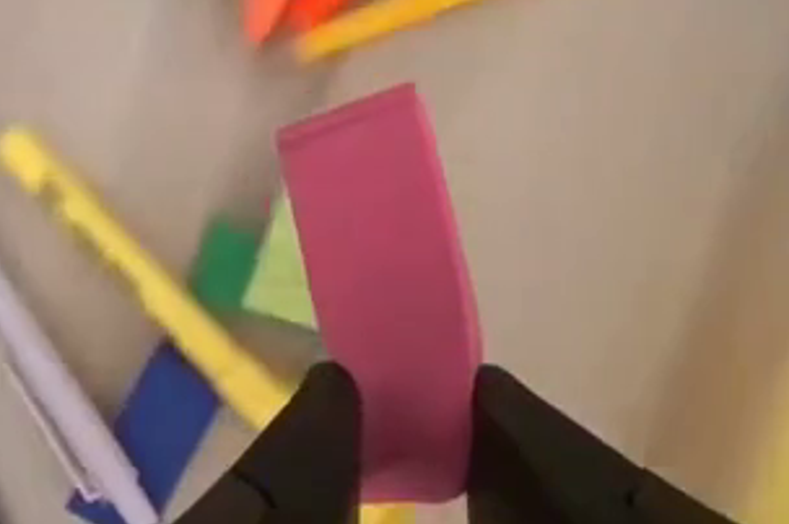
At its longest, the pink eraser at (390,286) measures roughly 5.0 cm.
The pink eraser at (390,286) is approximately 2.0 cm in width.
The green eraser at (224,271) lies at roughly 21.2 cm from the camera.
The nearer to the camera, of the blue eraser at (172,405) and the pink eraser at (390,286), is the pink eraser.
